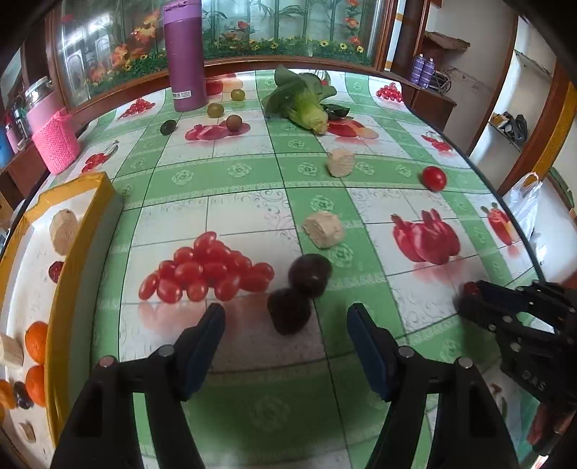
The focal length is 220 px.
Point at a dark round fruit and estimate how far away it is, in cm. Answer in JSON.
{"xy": [309, 272], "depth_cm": 12.6}
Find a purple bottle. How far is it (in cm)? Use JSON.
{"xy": [191, 83], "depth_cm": 26.4}
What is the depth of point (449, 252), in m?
0.168
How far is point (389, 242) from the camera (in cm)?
16.8
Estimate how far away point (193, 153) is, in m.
0.220
